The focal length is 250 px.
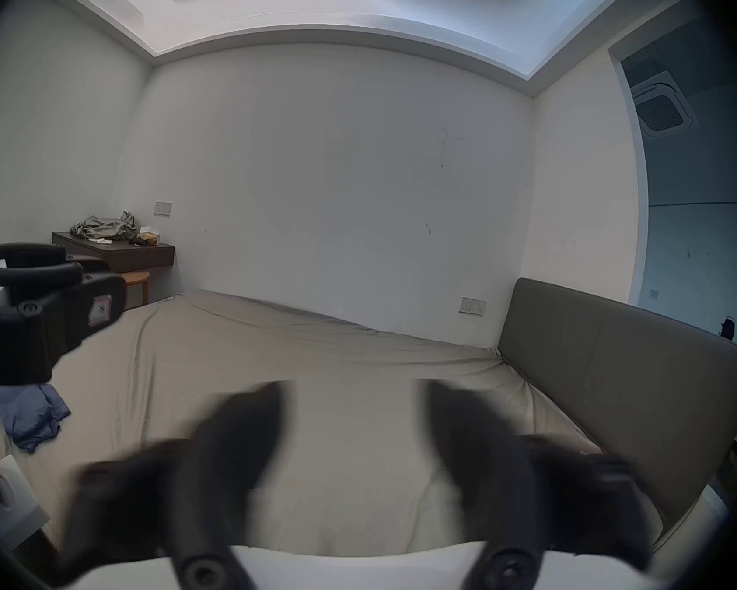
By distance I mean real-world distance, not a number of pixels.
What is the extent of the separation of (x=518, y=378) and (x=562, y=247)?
28.70 inches

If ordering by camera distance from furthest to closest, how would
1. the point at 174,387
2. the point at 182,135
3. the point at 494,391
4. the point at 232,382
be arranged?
the point at 182,135 → the point at 494,391 → the point at 232,382 → the point at 174,387

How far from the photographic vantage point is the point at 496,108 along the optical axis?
1.23 meters

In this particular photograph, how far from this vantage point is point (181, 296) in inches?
46.49

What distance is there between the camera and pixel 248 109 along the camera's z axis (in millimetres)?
1194

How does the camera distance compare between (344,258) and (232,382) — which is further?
(344,258)

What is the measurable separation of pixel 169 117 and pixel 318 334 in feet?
6.55

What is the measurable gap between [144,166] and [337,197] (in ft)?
5.30

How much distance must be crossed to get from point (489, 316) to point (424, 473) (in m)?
1.22

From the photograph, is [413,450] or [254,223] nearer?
[413,450]

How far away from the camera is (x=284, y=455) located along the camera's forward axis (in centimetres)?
46.8

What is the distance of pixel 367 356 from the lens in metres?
1.09

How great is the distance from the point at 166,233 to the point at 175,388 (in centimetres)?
138.7

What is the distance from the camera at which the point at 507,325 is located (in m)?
1.43

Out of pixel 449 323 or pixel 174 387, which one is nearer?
pixel 174 387

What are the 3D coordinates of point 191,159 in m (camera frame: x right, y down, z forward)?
(-1.209, -0.922, 1.240)

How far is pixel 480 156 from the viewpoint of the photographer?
129.9cm

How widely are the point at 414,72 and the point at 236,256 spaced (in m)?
1.68

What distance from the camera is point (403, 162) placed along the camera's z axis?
4.288 ft

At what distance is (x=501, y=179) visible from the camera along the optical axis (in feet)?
4.36

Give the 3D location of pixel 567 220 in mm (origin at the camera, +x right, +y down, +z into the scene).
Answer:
(1082, -377, 1026)

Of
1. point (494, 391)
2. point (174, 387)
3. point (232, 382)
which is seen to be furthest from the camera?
point (494, 391)

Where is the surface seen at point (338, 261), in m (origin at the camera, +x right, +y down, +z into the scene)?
(-0.173, -0.194, 1.408)
